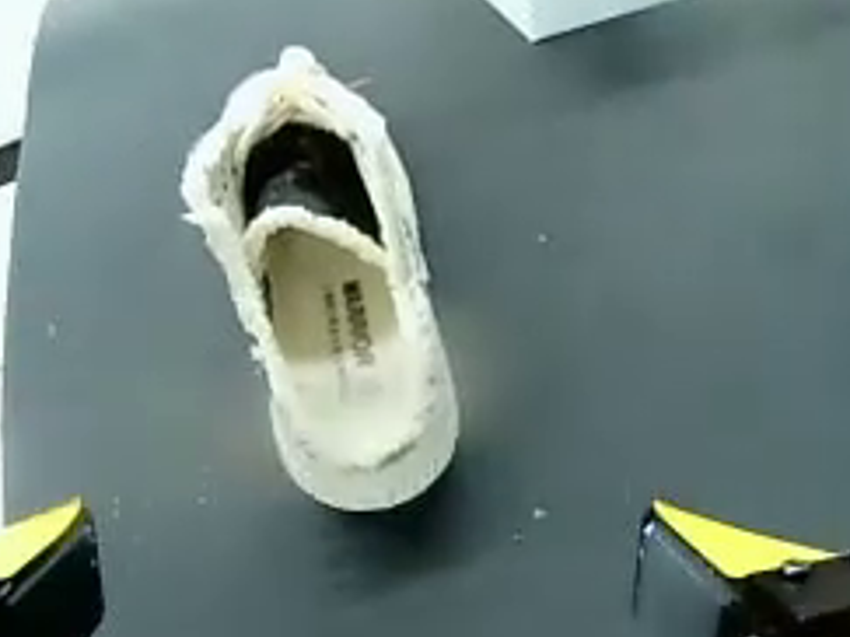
<question>Would the shoe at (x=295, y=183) be on the right or left hand side of a person facing the camera head-on?</question>
<answer>right</answer>
<question>To drag the shoe toward the middle of the image, which side of it do you hold, right or left?</question>
<answer>right</answer>
<question>Would a line sliding down from the top of the photo reach the shoe before the insole?</question>
<answer>yes</answer>
